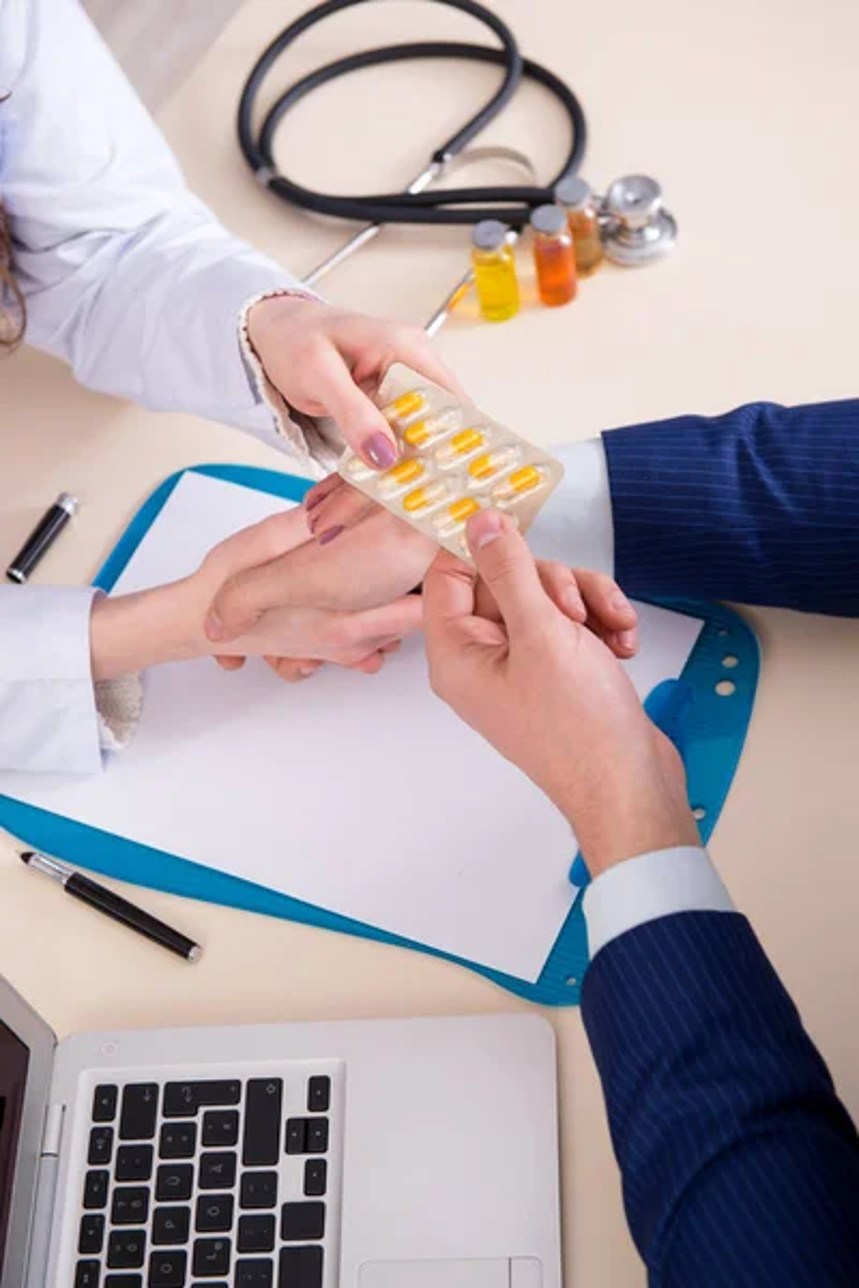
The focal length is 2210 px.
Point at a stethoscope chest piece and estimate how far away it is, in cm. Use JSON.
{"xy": [636, 222], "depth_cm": 127.9}
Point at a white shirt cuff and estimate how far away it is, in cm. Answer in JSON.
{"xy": [651, 891], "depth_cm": 94.5}
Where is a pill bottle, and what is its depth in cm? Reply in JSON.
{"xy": [494, 271], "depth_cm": 127.7}
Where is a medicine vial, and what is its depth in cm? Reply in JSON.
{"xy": [552, 256], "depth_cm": 126.5}
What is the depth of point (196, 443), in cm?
129.5
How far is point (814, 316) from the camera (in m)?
1.249
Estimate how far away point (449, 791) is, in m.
1.123
